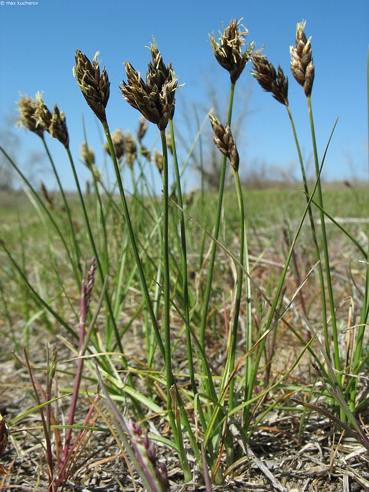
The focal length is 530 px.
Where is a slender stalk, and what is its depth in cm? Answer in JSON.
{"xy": [144, 288], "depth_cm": 10.5}
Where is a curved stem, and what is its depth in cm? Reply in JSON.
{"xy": [326, 248], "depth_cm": 11.9}
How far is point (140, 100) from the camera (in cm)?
9.2
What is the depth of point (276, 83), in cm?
12.0
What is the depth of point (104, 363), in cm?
14.9
